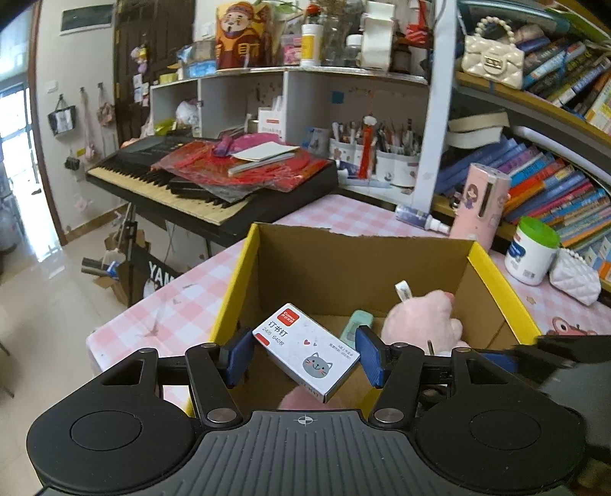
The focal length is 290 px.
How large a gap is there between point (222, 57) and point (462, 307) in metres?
0.88

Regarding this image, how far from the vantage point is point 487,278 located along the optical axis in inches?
9.53

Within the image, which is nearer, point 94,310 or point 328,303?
point 328,303

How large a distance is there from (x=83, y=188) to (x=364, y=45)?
7.677 feet

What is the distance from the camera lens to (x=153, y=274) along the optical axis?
104.3 cm

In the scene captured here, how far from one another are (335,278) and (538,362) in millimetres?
216

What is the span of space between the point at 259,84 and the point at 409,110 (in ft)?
1.98

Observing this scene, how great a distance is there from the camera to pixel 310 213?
57.6 cm

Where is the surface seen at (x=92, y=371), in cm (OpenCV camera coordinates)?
(-95.0, 48.1, 92.6)

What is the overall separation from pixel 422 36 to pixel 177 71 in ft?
3.24

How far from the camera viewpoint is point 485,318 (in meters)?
0.24

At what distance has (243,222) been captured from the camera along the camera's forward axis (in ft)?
1.63

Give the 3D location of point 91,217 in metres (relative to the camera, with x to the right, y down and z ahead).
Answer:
(-1.827, -0.388, 1.892)

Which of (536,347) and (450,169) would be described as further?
(450,169)

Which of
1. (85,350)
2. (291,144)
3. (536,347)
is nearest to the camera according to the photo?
(536,347)

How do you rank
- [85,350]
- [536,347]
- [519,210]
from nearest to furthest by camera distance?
[536,347] → [519,210] → [85,350]

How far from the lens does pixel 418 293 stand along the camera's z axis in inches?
12.08

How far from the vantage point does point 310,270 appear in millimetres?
299

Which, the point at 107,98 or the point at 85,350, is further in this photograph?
the point at 107,98

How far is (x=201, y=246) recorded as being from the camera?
121.6 cm

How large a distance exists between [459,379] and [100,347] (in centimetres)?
35.0

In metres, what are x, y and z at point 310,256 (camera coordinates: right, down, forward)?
(0.003, -0.007, 0.290)

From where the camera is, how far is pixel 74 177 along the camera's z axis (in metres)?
1.62
